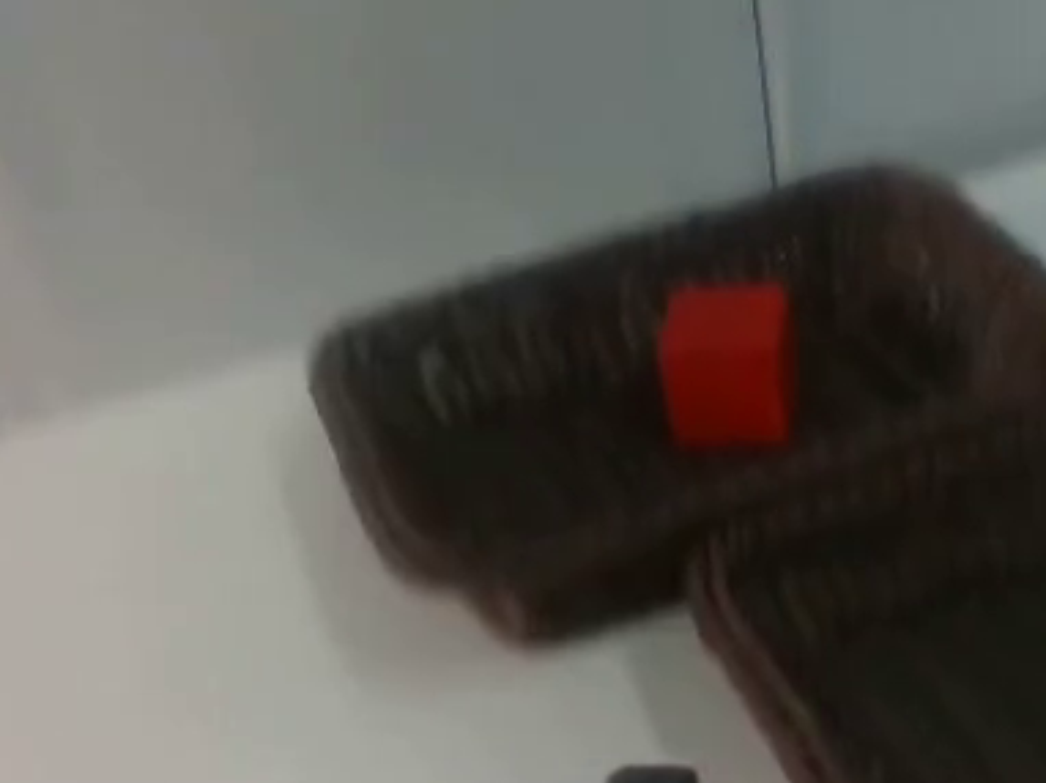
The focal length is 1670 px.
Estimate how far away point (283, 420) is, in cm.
75.6
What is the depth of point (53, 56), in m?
0.68
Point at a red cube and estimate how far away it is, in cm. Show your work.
Pixel: (724, 332)
Edge pixels: (723, 284), (730, 443)
Span in pixels = √((730 - 723)² + (443 - 284)²) = 159 px
Actual span ≈ 6.5 cm
Distance = focal length · actual span / span in pixels = 1670 · 6.5 / 159 = 68.3 cm
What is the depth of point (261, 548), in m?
0.69
